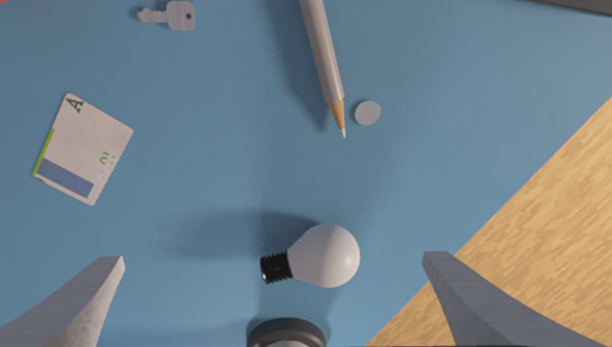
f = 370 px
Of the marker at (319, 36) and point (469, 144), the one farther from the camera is point (469, 144).
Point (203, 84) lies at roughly 27.4 centimeters from the camera.
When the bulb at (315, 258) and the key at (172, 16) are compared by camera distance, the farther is the bulb.
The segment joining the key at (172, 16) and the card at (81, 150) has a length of 13.1 centimeters.
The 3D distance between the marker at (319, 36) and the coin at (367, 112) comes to 7.2 centimeters.
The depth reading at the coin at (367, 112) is 29.6 centimeters.
